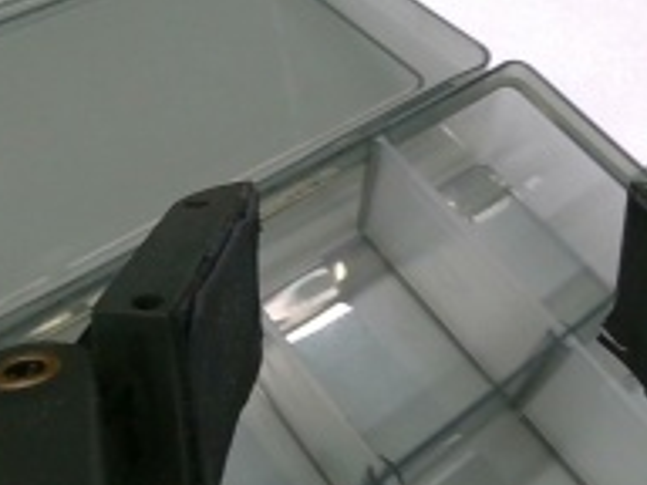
Operator: Checking: how far is the lid at (48,122) from my camera right now? Measure in cm.
Robot: 21.8cm.
Operator: Identify whichever of point (301,58) and point (588,378) lies farther from the camera.
Robot: Point (301,58).
Operator: Who's closer to the camera, point (301,409) or point (641,31)?
Robot: Point (301,409).
Operator: Relative to the camera, is point (544,479) nearer than point (338,257)? Reply YES or NO.
Robot: YES.
Operator: Range to point (166,69)? Measure in cm.
Robot: 23.1cm.
